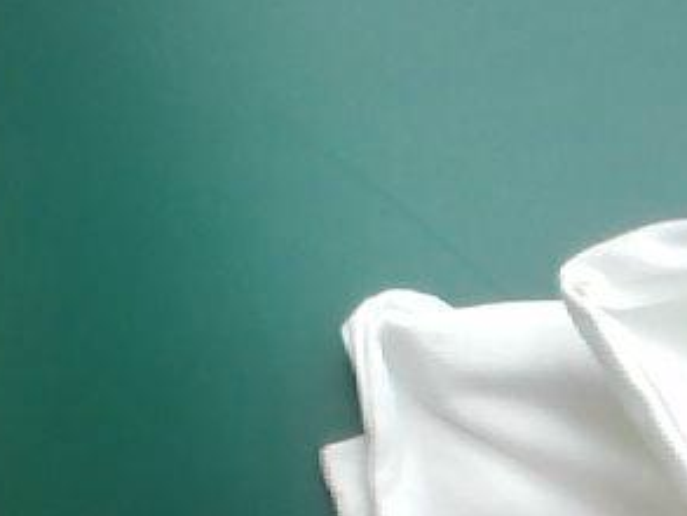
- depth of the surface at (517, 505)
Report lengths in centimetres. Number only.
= 36.1
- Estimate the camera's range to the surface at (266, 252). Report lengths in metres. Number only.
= 0.389
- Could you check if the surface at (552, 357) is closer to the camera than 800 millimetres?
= Yes
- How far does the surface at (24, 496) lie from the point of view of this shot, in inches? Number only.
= 14.5
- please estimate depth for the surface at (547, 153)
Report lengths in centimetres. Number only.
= 39.4
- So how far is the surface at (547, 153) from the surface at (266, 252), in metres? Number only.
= 0.097
